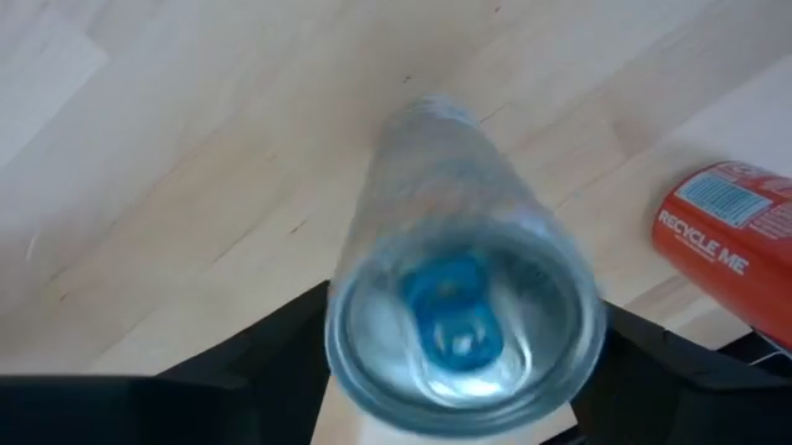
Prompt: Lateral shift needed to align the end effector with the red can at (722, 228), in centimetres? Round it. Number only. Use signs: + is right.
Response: +14

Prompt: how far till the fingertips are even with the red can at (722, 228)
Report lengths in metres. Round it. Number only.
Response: 0.08

